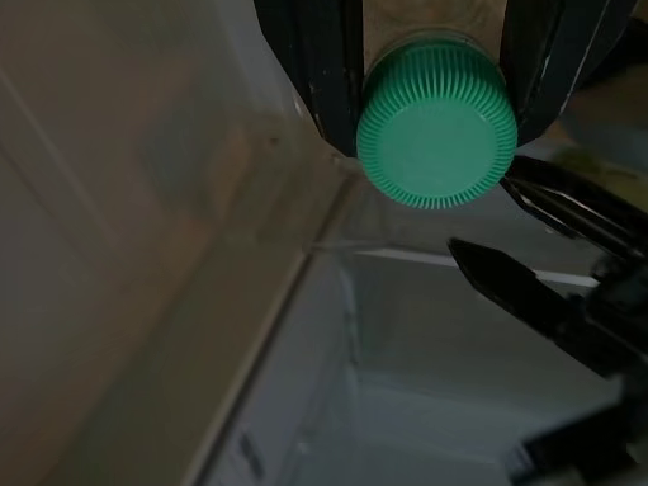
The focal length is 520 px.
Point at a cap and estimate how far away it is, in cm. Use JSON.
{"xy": [436, 137], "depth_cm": 9.0}
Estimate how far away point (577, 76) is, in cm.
8.1
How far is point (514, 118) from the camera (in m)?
0.09
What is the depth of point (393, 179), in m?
0.10
